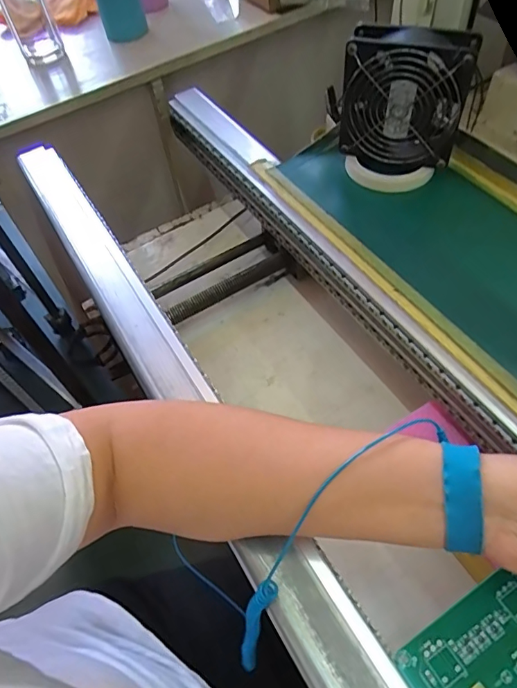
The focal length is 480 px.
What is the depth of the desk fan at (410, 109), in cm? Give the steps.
Opposite edges: (410, 25), (410, 191)
Real size ≈ 17.5 cm
Size in the image = 191 − 25 = 166 px
Distance from the camera = focal length × real size / size in the image = 480 × 17.5 / 166 = 50.6 cm
